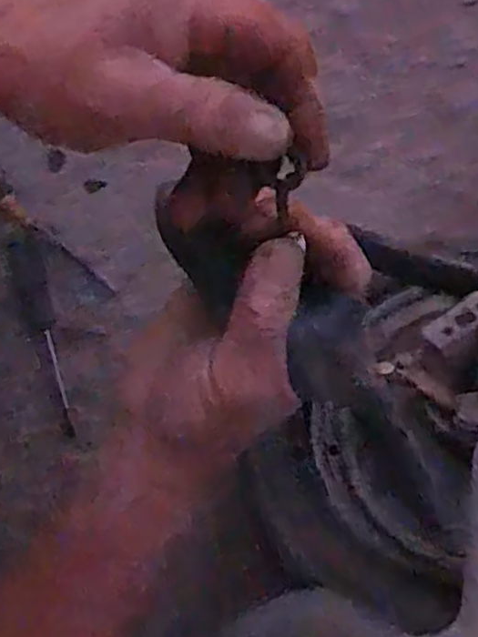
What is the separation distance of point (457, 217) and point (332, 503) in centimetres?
31.2

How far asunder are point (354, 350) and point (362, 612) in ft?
0.54

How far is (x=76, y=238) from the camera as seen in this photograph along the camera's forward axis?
66.4 centimetres

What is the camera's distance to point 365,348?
1.656ft

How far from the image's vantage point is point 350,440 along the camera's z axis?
0.49 meters

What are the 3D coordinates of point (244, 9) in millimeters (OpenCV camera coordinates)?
(2, -106, 233)

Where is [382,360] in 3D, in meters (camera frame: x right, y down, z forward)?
(0.099, 0.028, 0.496)

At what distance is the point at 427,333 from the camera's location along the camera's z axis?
1.584ft

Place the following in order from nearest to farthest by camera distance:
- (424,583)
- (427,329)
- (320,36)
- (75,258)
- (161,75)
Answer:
(161,75) → (424,583) → (427,329) → (75,258) → (320,36)

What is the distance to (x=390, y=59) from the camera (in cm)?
73.2

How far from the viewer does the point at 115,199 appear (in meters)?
0.67

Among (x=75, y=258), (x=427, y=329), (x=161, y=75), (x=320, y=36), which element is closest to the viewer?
(x=161, y=75)

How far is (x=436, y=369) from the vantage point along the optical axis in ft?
1.56

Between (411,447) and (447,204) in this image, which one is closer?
(411,447)

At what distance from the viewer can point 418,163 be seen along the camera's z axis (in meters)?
0.69

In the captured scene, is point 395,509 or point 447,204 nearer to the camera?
point 395,509

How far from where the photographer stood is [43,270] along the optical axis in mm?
662

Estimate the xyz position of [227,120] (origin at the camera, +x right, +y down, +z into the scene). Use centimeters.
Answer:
(-0.4, -6.8, 23.6)

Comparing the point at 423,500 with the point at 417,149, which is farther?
the point at 417,149

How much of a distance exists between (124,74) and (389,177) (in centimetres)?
50.2

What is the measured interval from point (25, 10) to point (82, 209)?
0.45m

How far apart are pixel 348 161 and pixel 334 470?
1.090 ft

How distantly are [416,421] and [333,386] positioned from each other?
0.203 ft
